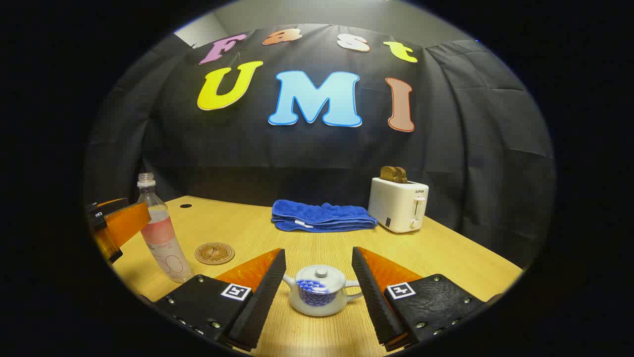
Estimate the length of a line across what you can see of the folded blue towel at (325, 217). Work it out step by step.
True span ≈ 33.2 cm
Edge pixels: (271, 214), (376, 220)
Apparent span = √((376 − 271)² + (220 − 214)²) = 105 px
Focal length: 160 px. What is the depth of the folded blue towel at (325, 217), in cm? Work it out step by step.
Depth = focal length × true span / apparent span = 160 × 33.2 / 105 = 50.6 cm
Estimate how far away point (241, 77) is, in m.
0.524
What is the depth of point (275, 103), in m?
0.577
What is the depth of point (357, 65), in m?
0.566
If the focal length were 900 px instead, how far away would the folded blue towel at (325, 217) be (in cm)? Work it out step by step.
Depth = focal length × true span / apparent span = 900 × 33.2 / 105 = 284.6 cm
